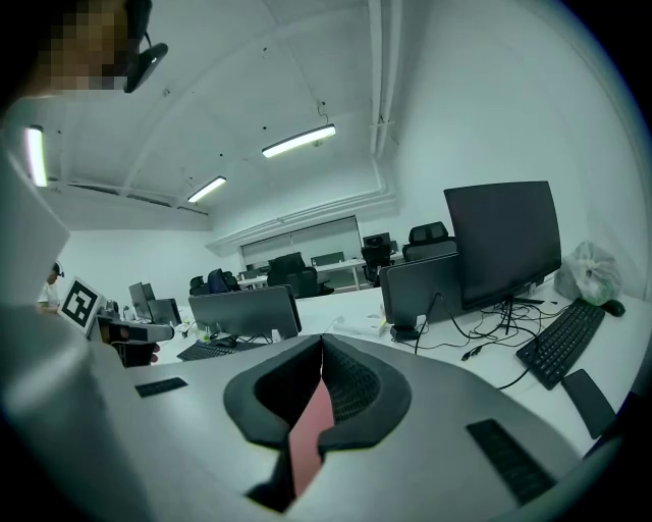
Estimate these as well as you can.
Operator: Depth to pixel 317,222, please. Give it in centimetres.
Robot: About 383 centimetres
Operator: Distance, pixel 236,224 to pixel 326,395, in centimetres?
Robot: About 477 centimetres
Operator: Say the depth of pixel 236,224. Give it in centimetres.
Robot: About 411 centimetres
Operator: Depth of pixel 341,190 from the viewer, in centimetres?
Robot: About 336 centimetres
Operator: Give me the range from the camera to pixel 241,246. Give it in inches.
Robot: About 176 inches
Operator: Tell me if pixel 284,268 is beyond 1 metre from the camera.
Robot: Yes
